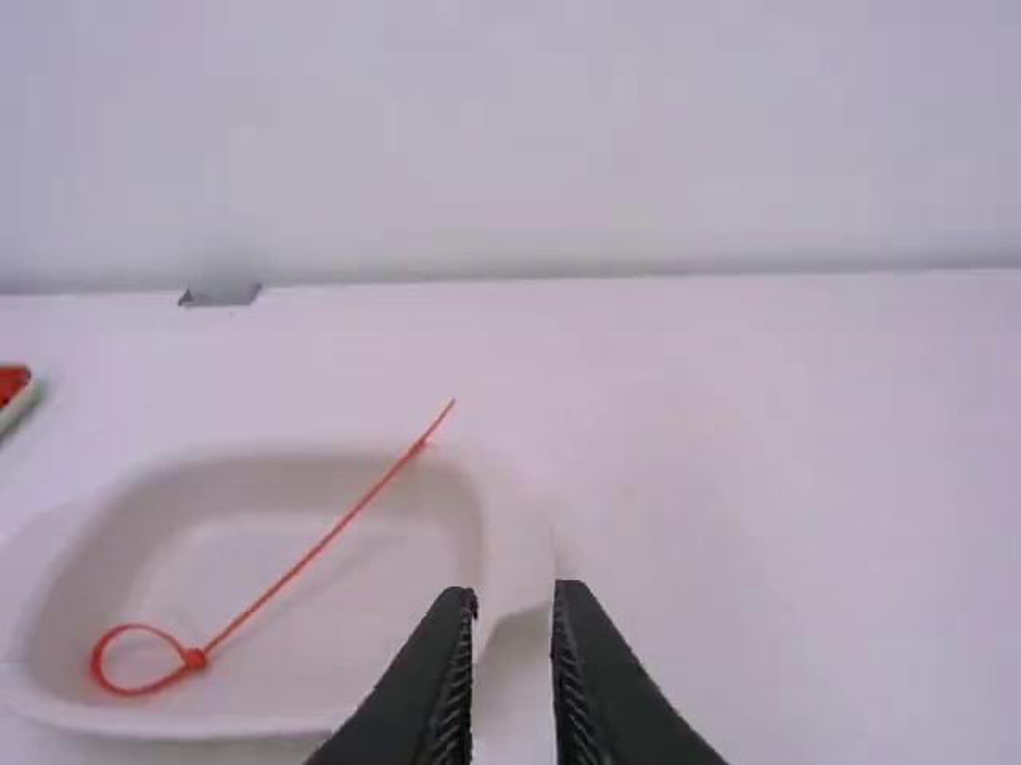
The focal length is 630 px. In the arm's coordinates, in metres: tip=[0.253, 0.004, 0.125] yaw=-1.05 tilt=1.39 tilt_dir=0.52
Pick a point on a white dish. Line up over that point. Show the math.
White dish: pixel (171, 553)
Going straight down, the gripper lands: below the image
Gap right in the image ≈ -0.176 m
Gap up in the image ≈ 0.147 m
Image right, in the arm's axes = (cos(yaw), sin(yaw)) = (cos(-1.05), sin(-1.05)) = (0.498, -0.867)
Image up, in the arm's axes = (-sin(yaw), cos(yaw)) = (0.867, 0.498)
Move = gap right × image right + gap up × image up = -0.176 × (0.498, -0.867) + 0.147 × (0.867, 0.498) = (0.040, 0.226) m
Target = tip + move = (0.253, 0.004) + (0.040, 0.226) = (0.293, 0.230) m
Distance to move = √(0.040² + 0.226²) = 0.230 m
Lined up to begin with (within 0.02 m)? 0.230 ≥ 0.02, so no
